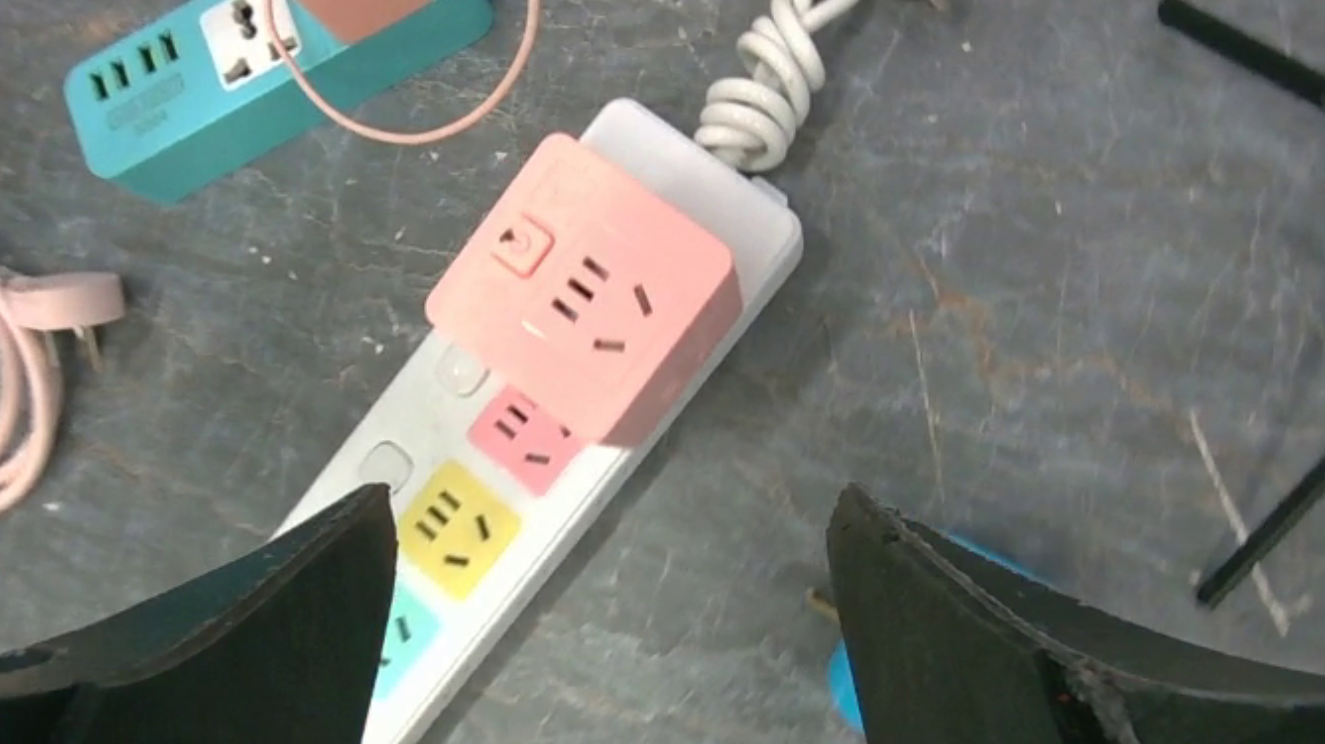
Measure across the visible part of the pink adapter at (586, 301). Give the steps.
Real span ≈ 5.8 cm
Edges: (520, 390), (662, 201)
Span in the image = sqrt((662 - 520)^2 + (390 - 201)^2) = 236 px
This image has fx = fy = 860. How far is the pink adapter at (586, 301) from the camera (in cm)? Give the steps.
Depth = focal length * real span / span in the image = 860 * 5.8 / 236 = 21.1 cm
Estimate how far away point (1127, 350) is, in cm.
26.8
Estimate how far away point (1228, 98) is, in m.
0.27
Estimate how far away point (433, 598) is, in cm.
27.3
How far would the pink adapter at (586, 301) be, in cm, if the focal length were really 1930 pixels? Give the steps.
Depth = focal length * real span / span in the image = 1930 * 5.8 / 236 = 47.4 cm
